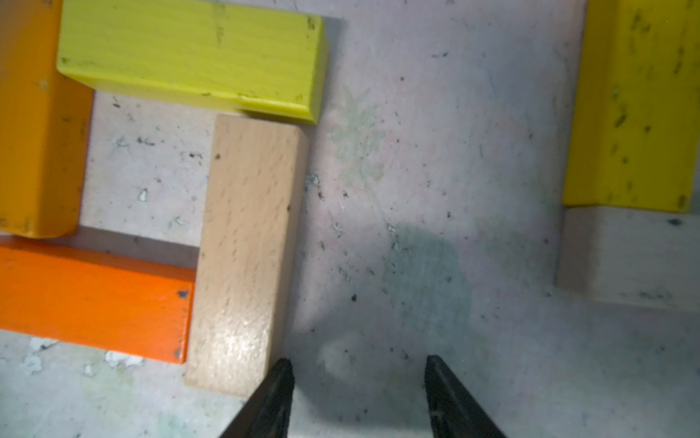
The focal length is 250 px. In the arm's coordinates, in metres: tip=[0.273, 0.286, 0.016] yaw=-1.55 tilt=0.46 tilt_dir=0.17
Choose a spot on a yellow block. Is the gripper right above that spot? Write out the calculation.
Yellow block: at (635, 134)
Spot straight below the gripper: (355, 364)
Gap right in the image: about 0.089 m
Gap up in the image: about 0.080 m
Image right, in the arm's axes = (cos(yaw), sin(yaw)) = (cos(-1.55), sin(-1.55)) = (0.021, -1.000)
Image up, in the arm's axes = (-sin(yaw), cos(yaw)) = (1.000, 0.021)
Move = gap right * image right + gap up * image up = 0.089 * (0.021, -1.000) + 0.080 * (1.000, 0.021) = (0.082, -0.087) m
Target = tip + move = (0.273, 0.286) + (0.082, -0.087) = (0.355, 0.199) m
Distance to move = sqrt(0.082^2 + (-0.087)^2) = 0.120 m
Lined up (within 0.02 m)? 0.120 >= 0.02, so no
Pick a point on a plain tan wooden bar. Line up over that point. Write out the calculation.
Plain tan wooden bar: at (259, 151)
Spot straight below the gripper: (355, 364)
Gap right in the image: about -0.032 m
Gap up in the image: about 0.075 m
Image right, in the arm's axes = (cos(yaw), sin(yaw)) = (cos(-1.55), sin(-1.55)) = (0.021, -1.000)
Image up, in the arm's axes = (-sin(yaw), cos(yaw)) = (1.000, 0.021)
Move = gap right * image right + gap up * image up = -0.032 * (0.021, -1.000) + 0.075 * (1.000, 0.021) = (0.074, 0.034) m
Target = tip + move = (0.273, 0.286) + (0.074, 0.034) = (0.347, 0.320) m
Distance to move = sqrt(0.074^2 + 0.034^2) = 0.081 m
Lined up before the move (within 0.02 m)? 0.081 >= 0.02, so no
